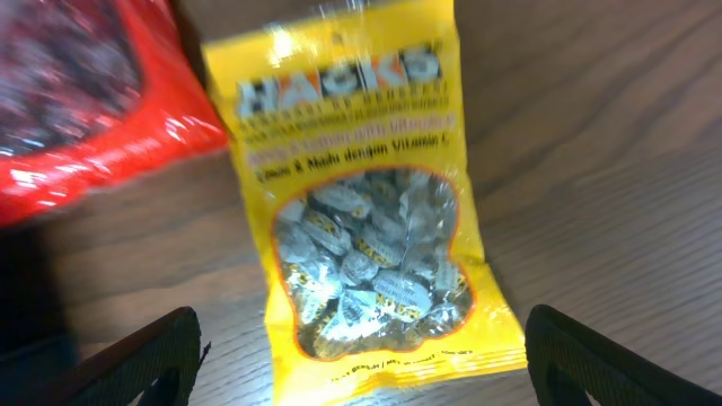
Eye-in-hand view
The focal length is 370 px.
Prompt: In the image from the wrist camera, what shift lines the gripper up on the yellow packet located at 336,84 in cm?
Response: Left: 0.9 centimetres, up: 5.2 centimetres.

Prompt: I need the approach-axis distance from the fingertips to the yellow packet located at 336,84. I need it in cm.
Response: 9.1 centimetres.

